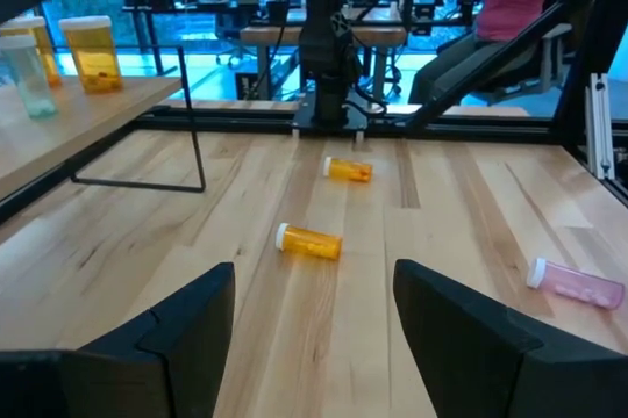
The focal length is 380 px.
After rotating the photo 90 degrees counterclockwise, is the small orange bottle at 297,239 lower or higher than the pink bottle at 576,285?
lower

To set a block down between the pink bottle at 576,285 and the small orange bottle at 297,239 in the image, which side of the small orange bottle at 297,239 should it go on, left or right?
right

